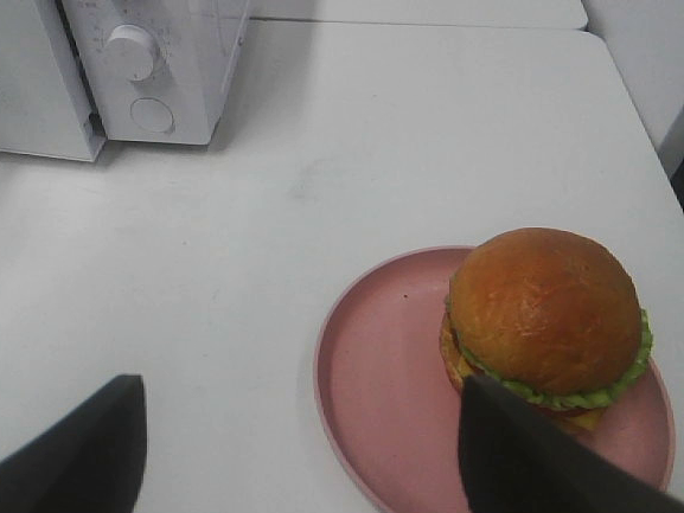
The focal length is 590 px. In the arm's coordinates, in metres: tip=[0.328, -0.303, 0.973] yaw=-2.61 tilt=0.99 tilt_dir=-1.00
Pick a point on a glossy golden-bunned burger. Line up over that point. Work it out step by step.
Glossy golden-bunned burger: pixel (543, 326)
Going straight down, the gripper lands: below the image
Gap right in the image ≈ 0.108 m
Gap up in the image ≈ 0.092 m
Image right, in the arm's axes = (cos(yaw), sin(yaw)) = (cos(-2.61), sin(-2.61)) = (-0.862, -0.507)
Image up, in the arm's axes = (-sin(yaw), cos(yaw)) = (0.507, -0.862)
Move = gap right * image right + gap up * image up = 0.108 * (-0.862, -0.507) + 0.092 * (0.507, -0.862) = (-0.046, -0.134) m
New position = tip + move = (0.328, -0.303) + (-0.046, -0.134) = (0.282, -0.437) m
Distance to move = sqrt((-0.046)^2 + (-0.134)^2) = 0.142 m
Lined up before the move (within 0.02 m)? 0.142 >= 0.02, so no
